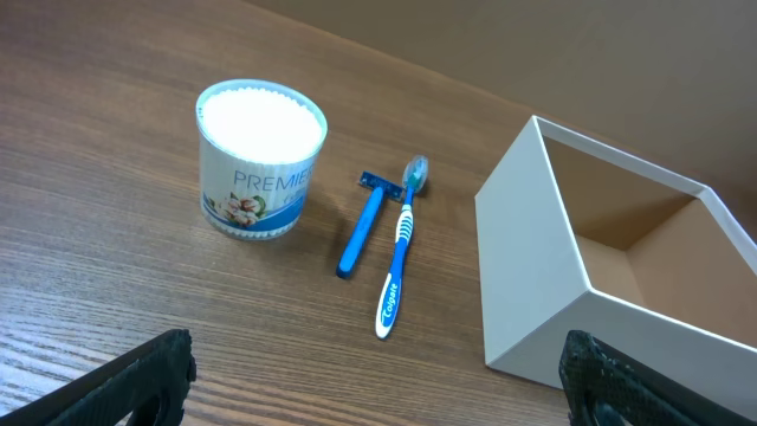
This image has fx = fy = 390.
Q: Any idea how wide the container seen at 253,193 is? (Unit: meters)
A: 0.070 metres
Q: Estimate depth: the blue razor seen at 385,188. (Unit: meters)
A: 0.352 metres
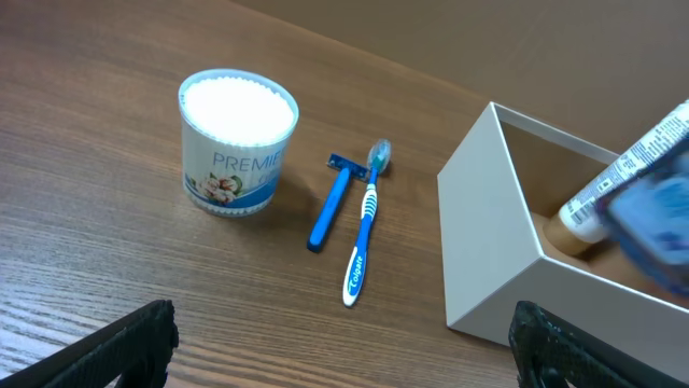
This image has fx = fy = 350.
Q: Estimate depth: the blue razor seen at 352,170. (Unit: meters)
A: 0.349 metres
